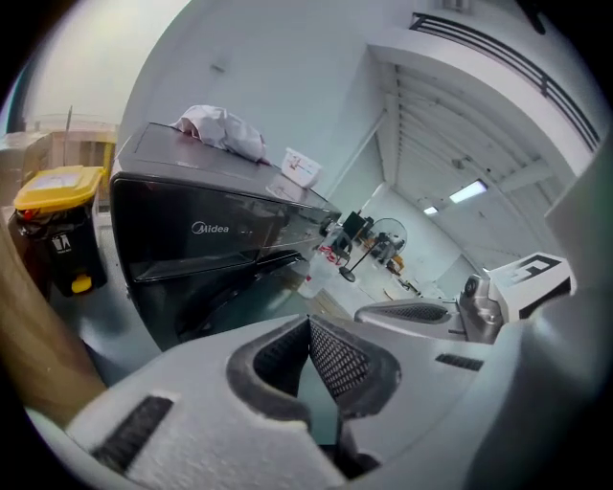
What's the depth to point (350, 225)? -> 313.7 centimetres.
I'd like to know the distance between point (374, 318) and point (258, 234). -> 19.4 centimetres.
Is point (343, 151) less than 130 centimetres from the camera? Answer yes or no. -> No.
